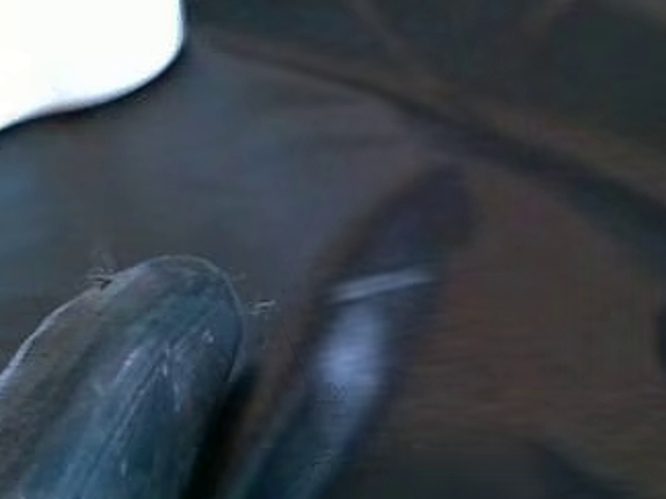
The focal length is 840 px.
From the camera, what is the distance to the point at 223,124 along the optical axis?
159mm

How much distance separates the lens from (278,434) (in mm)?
104

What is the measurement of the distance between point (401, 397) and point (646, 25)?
109 mm

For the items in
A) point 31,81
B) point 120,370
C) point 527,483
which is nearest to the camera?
point 120,370

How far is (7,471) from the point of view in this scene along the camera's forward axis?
0.064 m

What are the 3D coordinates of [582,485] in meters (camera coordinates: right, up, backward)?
(0.033, -0.031, -0.108)

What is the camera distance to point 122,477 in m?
0.071

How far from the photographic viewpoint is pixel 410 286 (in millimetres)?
128

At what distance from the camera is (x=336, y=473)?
0.334ft

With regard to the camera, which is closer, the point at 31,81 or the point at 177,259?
the point at 177,259

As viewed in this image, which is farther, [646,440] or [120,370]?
[646,440]

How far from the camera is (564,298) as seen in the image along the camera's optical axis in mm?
144

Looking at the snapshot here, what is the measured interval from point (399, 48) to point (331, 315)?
8.7 centimetres

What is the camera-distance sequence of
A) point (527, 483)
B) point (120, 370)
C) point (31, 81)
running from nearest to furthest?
point (120, 370), point (527, 483), point (31, 81)

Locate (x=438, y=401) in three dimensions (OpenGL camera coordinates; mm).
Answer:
(16, -23, -124)

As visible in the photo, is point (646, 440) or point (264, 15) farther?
point (264, 15)

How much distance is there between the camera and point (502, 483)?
10.9 centimetres

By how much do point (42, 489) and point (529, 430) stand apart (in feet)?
0.235

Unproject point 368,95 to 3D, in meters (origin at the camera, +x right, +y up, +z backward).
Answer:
(0.007, 0.031, -0.166)

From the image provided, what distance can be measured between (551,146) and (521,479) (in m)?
0.063

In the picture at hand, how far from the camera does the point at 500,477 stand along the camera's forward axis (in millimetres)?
110

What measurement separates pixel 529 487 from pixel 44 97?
11.2 centimetres

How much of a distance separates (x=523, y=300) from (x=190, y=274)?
72 mm
